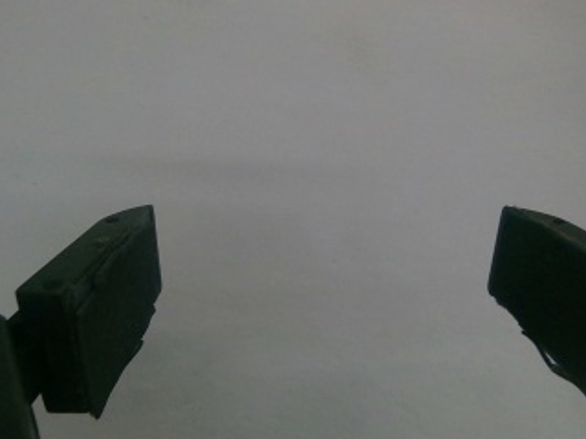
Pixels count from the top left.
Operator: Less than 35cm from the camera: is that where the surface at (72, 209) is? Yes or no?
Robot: Yes.
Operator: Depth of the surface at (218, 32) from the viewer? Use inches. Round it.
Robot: I'd estimate 9in.
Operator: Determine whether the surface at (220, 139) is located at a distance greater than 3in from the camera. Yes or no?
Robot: Yes.
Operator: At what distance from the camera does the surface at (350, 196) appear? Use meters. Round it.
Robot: 0.18m or so.
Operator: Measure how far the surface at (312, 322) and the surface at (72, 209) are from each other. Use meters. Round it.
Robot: Roughly 0.10m.
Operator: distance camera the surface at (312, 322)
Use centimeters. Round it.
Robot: Roughly 14cm from the viewpoint.
